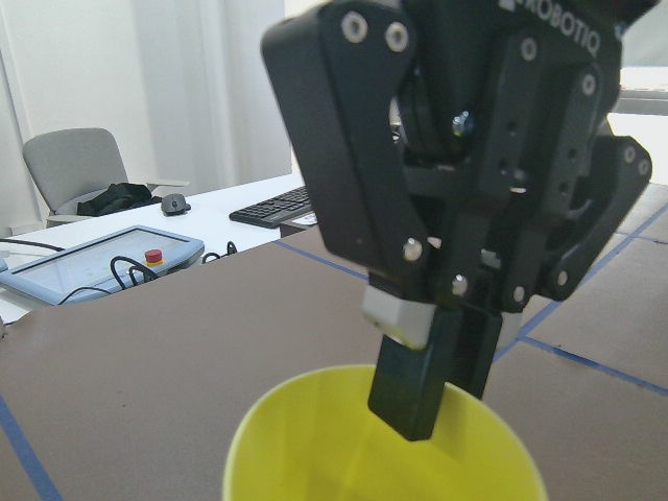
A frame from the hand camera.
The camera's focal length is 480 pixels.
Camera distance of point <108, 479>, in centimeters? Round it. The depth is 33 centimeters.
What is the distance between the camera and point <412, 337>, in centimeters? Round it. Somewhere near 13 centimeters.
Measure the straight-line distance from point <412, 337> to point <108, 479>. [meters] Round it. Best guess: 0.30 meters.
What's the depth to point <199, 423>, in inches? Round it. Maybe 15 inches.
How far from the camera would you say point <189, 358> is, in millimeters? 466 millimeters.
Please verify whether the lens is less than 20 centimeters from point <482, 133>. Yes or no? yes
